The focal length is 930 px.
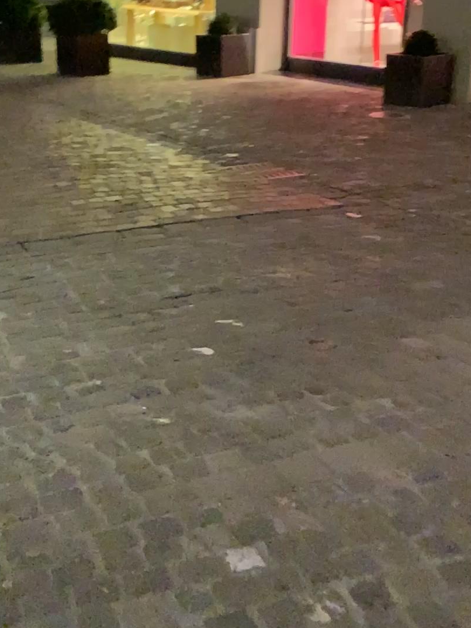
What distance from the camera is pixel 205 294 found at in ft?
12.3

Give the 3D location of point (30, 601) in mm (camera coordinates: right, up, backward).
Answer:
(-426, -596, -1999)

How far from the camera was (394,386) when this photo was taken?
2.98 m

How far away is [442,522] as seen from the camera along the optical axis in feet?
7.40

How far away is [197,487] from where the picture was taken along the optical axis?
2401 millimetres

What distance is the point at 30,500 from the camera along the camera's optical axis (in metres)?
2.35

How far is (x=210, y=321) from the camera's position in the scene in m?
3.48

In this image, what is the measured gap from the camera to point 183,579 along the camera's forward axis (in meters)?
2.07

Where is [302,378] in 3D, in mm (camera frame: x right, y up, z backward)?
(217, -206, -3025)

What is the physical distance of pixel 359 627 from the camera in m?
1.91

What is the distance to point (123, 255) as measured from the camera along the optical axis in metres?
4.20

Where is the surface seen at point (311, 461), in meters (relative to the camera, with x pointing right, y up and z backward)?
(0.20, -0.39, -2.52)
